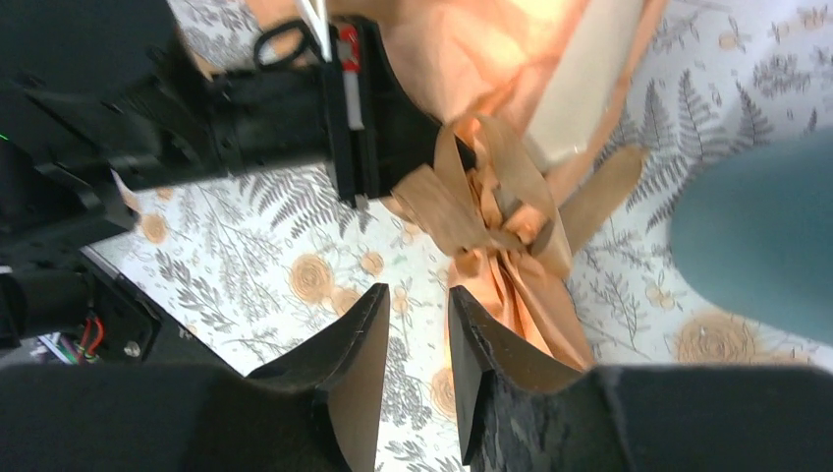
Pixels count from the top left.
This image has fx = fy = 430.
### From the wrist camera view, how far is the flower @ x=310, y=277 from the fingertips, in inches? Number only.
8.7

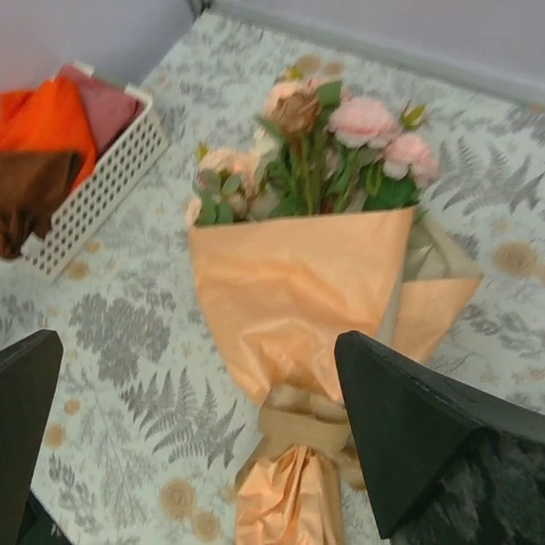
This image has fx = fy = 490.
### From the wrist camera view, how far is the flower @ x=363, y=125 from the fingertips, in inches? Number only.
17.3

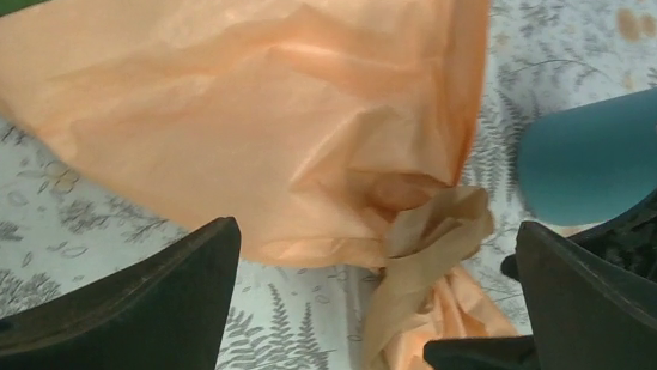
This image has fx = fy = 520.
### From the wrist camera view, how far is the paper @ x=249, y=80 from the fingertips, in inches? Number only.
6.1

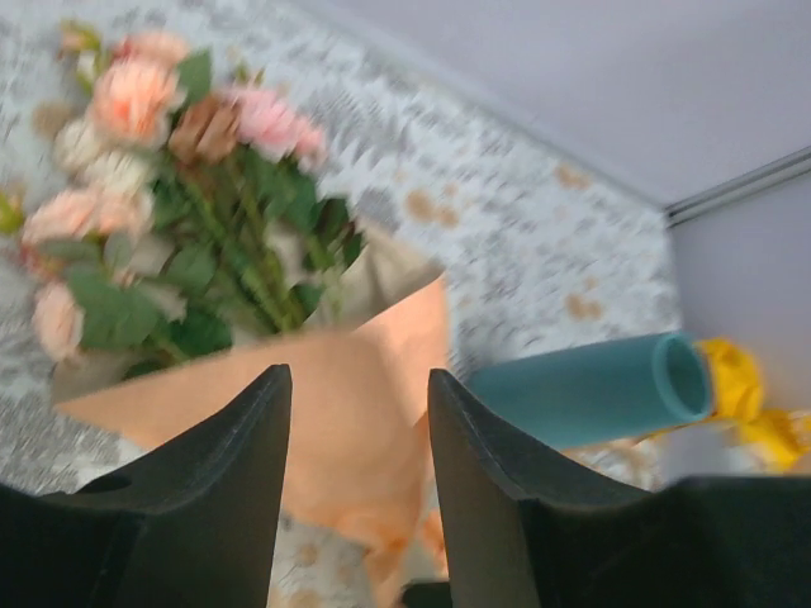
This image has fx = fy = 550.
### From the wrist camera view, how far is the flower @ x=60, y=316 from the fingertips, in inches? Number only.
11.2

